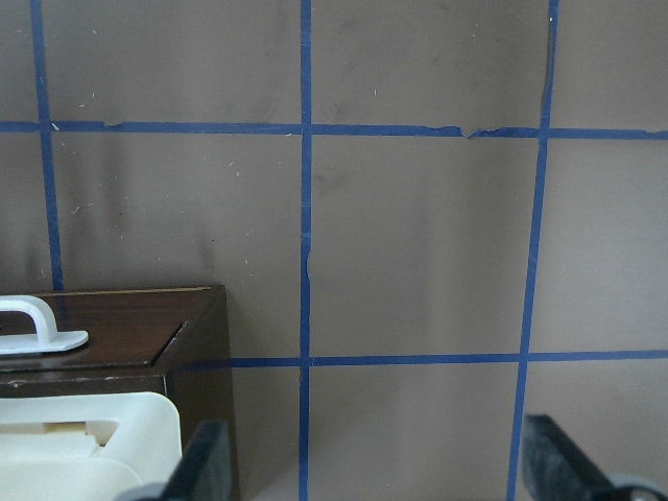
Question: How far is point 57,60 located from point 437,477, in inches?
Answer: Close to 22.7 in.

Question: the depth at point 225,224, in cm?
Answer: It's 47.7 cm away.

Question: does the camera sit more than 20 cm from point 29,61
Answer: yes

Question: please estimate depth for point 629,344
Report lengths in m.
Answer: I'd estimate 0.533 m.

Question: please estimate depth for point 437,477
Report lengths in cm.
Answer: Point 437,477 sits about 54.5 cm away.

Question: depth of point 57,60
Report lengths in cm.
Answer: Maybe 43.9 cm.

